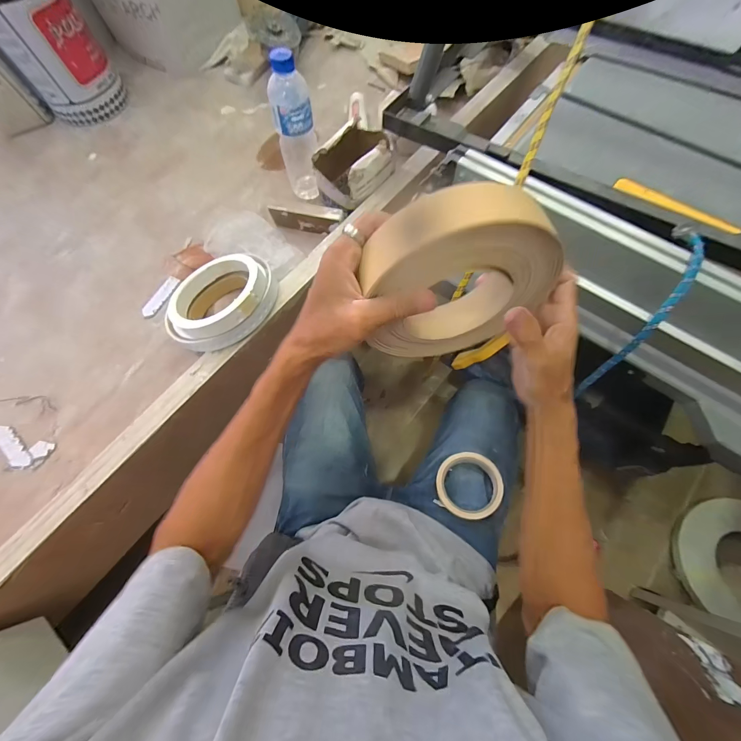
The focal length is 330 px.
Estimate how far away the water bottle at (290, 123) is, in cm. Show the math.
Opposite edges: (276, 47), (314, 200)
Real size: about 25.8 cm
Apparent size = sqrt((314 - 276)^2 + (200 - 47)^2) = 158 px
Distance = focal length * real size / apparent size = 330 * 25.8 / 158 = 53.9 cm
